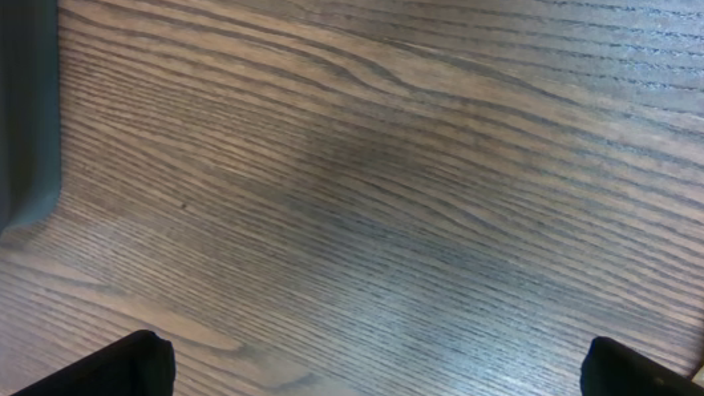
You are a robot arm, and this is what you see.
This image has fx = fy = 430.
Distance (the surface at (174, 172), the surface at (502, 19)): 16 centimeters
depth of the surface at (593, 269): 16 centimeters
shallower of the surface at (174, 172) and the surface at (660, 72): the surface at (660, 72)
the surface at (482, 351) depth estimate: 19 centimeters
